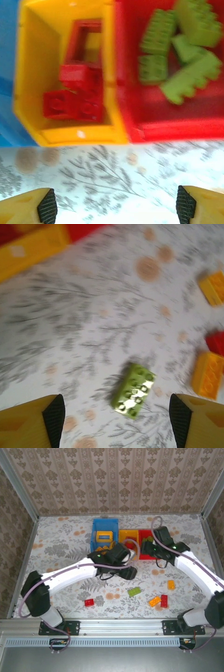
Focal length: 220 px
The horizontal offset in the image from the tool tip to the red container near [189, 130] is 8 cm to the right.
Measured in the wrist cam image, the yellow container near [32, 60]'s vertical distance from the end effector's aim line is 2 cm up.
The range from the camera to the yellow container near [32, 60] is 26 cm.
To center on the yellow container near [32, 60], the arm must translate left.
